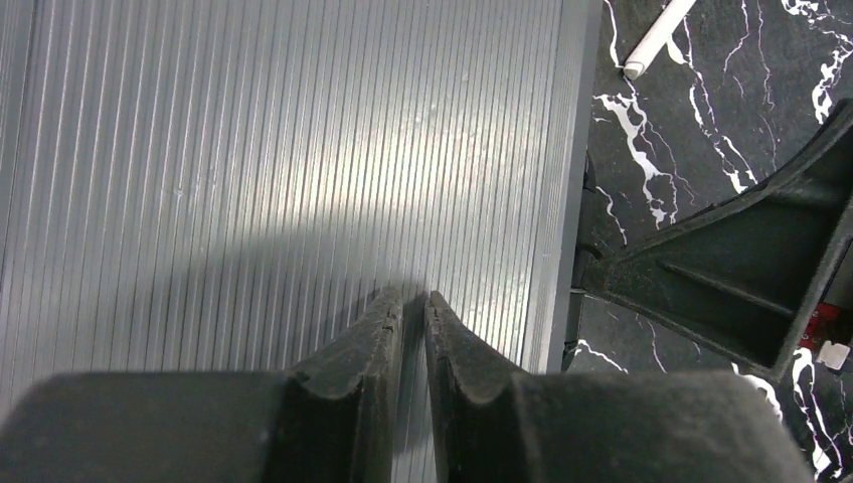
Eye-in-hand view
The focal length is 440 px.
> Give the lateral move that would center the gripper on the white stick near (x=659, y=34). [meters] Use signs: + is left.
-0.15
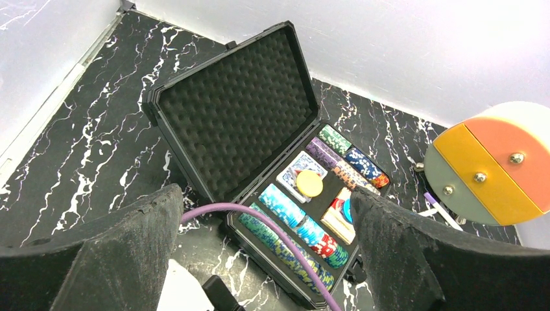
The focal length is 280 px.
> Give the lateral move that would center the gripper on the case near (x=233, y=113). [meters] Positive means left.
0.06
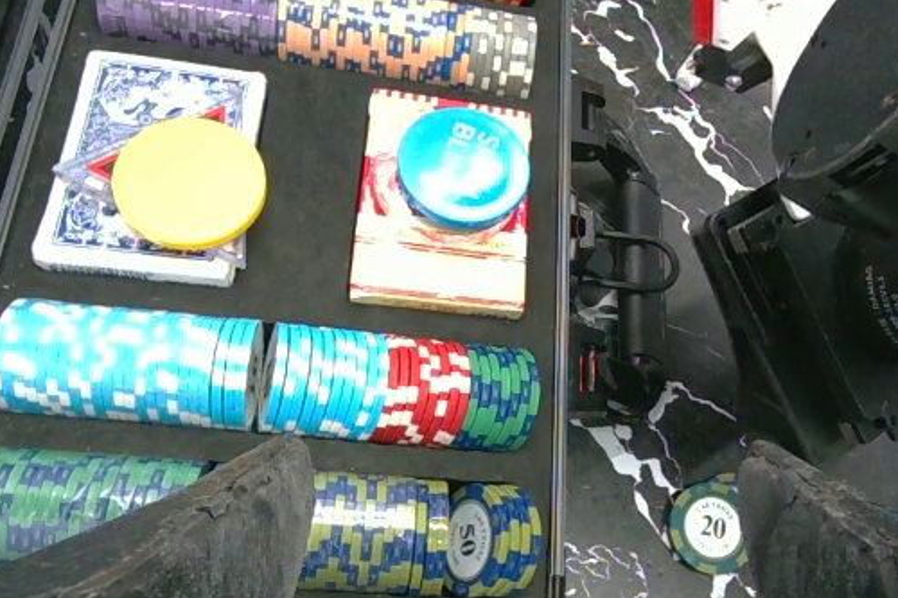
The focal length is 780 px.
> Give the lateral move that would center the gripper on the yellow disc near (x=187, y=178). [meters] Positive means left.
0.12
